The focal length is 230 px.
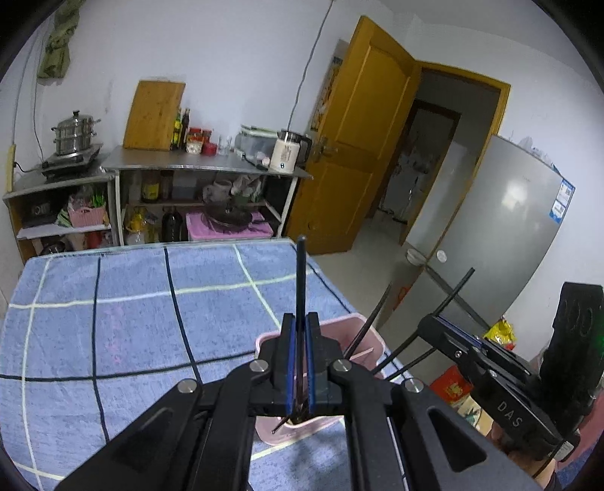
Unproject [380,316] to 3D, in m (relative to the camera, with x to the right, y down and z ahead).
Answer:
(0.600, 0.419, 1.598)

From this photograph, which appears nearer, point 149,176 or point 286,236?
point 149,176

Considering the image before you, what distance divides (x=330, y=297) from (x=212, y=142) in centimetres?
132.5

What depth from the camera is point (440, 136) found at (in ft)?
8.08

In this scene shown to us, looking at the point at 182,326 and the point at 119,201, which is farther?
the point at 119,201

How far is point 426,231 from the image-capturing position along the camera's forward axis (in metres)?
2.67

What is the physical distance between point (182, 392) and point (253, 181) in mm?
1597

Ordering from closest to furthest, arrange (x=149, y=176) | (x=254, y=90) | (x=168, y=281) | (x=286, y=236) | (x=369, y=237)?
(x=168, y=281) → (x=149, y=176) → (x=254, y=90) → (x=286, y=236) → (x=369, y=237)

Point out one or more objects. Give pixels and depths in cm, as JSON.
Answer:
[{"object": "blue cloth", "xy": [113, 321], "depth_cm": 28.7}]

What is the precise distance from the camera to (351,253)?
227.0 cm

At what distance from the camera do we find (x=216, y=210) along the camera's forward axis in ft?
4.42

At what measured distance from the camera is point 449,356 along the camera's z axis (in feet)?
0.40

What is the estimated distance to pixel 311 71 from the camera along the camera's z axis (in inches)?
50.81

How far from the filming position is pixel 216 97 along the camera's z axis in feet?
3.73

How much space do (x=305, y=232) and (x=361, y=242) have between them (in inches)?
40.10

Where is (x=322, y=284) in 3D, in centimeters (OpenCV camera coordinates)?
(5.6, 5.8, 53.8)

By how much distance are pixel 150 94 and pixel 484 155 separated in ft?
5.87

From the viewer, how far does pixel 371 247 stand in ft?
8.42
